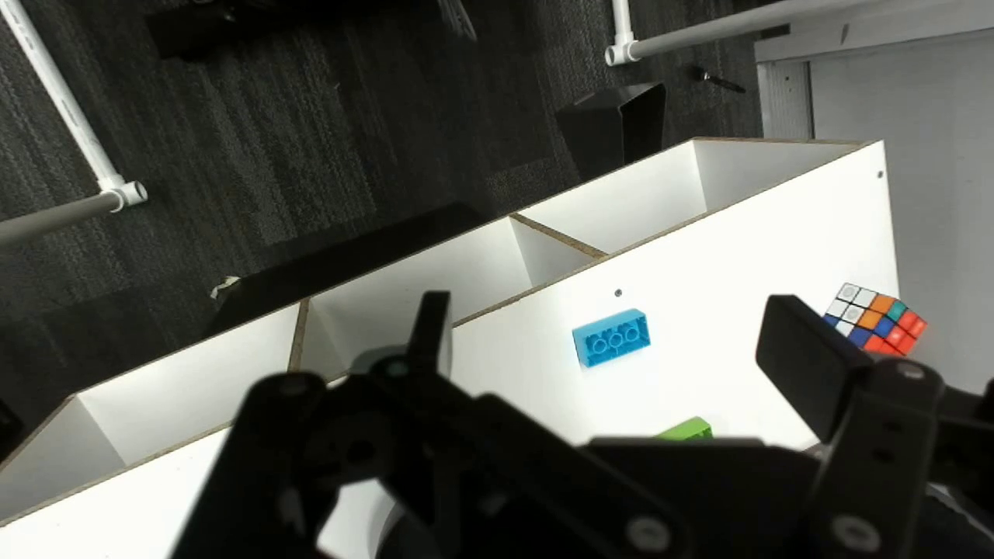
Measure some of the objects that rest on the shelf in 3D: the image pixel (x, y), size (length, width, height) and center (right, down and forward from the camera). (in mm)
blue toy brick: [603, 341], [68, 37, 19], [103, 53, 518] mm

